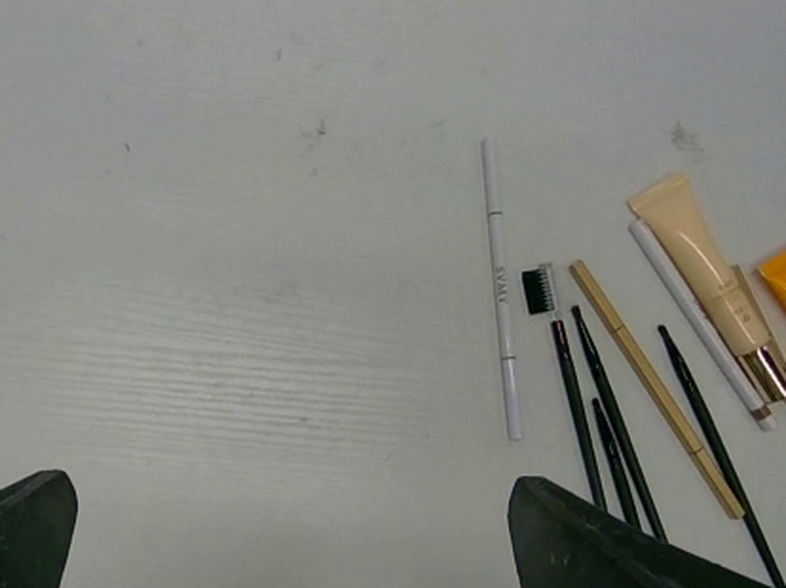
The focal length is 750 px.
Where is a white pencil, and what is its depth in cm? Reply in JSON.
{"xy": [644, 236], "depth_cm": 37.5}
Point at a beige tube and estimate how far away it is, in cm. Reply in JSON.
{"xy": [665, 203], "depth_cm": 37.2}
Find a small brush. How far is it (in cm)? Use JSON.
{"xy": [540, 279], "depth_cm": 37.1}
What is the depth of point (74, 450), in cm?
34.4
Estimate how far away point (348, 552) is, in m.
0.35
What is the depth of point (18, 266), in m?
0.35
